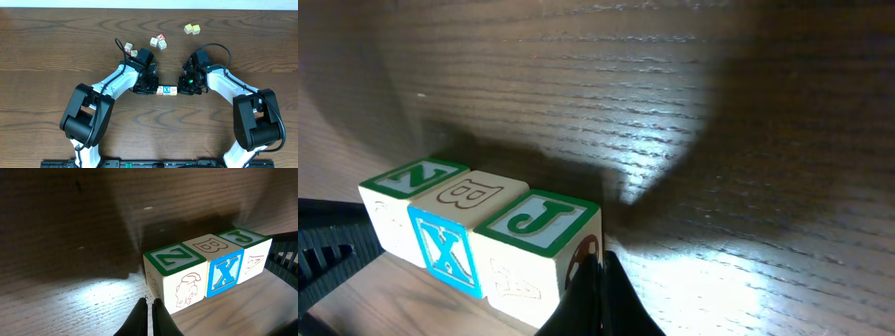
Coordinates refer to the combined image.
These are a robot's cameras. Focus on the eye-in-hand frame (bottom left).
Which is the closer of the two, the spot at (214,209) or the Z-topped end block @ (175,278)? Z-topped end block @ (175,278)
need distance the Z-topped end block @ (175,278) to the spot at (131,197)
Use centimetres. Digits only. 5.0
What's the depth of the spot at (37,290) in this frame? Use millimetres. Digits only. 83
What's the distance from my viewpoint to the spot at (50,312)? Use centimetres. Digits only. 9.2
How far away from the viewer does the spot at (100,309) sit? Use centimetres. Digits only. 10.6
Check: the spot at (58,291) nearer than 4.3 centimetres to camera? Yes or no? No.
